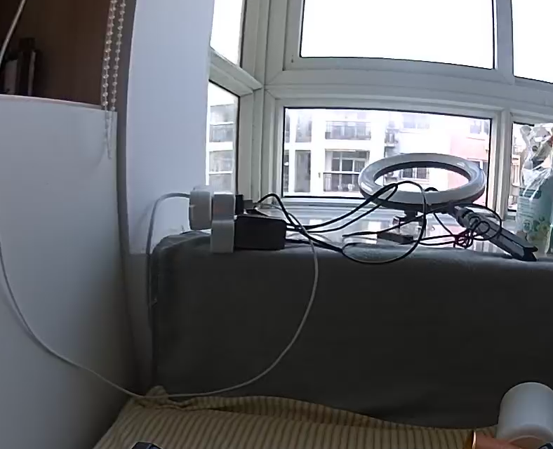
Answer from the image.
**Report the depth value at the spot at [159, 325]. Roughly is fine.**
Approximately 558 mm.

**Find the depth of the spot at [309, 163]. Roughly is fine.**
Looks like 1313 mm.

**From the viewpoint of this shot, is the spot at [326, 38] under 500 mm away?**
nope

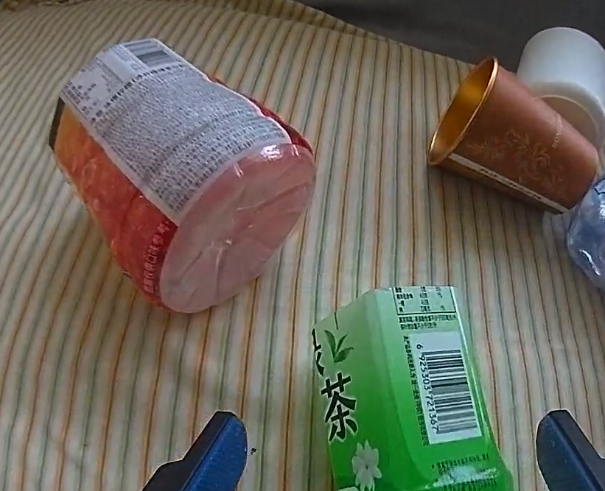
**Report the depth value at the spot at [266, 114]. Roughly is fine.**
Approximately 159 mm.

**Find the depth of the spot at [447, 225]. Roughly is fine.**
Looks like 237 mm.

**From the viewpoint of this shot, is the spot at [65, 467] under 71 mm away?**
nope

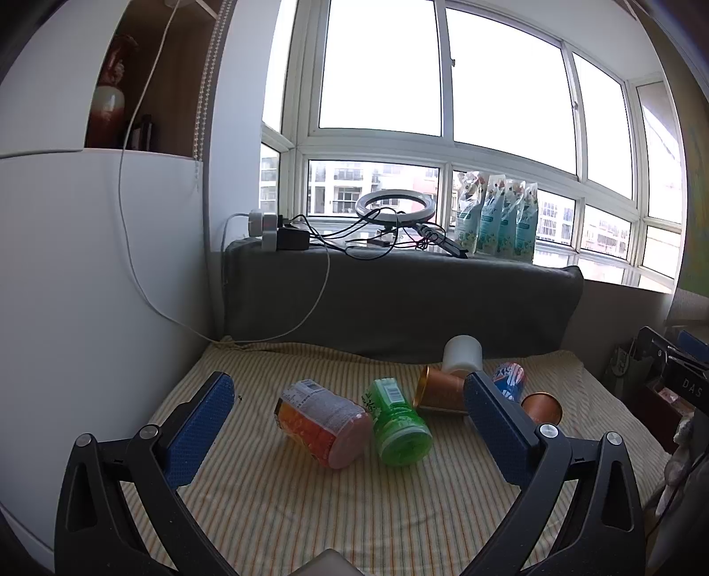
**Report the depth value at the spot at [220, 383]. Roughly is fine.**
Approximately 93 mm.

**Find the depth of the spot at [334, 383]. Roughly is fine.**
Looks like 438 mm.

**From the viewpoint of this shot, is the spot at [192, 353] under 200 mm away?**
nope

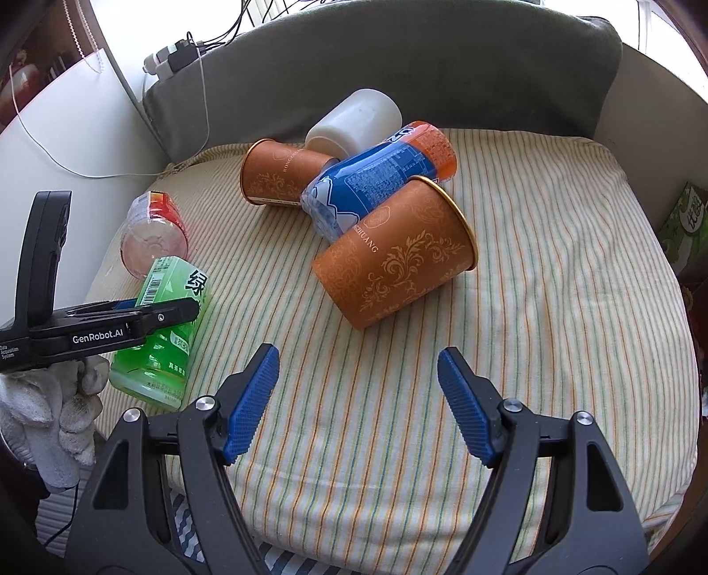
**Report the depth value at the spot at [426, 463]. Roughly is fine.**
Approximately 126 mm.

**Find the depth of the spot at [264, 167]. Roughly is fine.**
Looks like 226 mm.

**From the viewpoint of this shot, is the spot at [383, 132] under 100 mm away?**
nope

